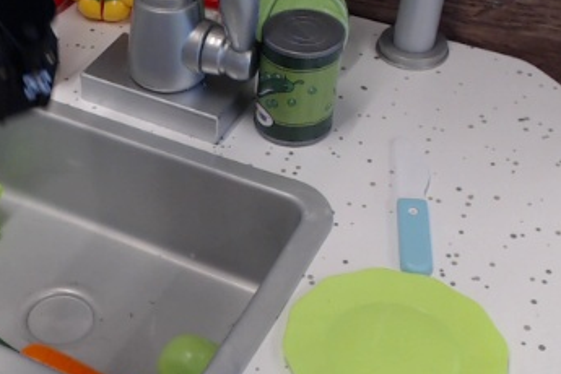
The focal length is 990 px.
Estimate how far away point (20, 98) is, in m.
0.417
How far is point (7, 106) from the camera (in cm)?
41.8
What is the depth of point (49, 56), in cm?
39.0
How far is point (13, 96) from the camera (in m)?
0.415
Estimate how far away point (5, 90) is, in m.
0.395
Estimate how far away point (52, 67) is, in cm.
39.7
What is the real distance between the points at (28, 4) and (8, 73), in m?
0.030
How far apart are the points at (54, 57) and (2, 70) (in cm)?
2.2
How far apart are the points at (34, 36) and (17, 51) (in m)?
0.018
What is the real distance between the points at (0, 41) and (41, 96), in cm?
4.4
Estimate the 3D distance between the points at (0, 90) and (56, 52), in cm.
2.7
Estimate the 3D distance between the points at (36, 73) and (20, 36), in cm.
1.9
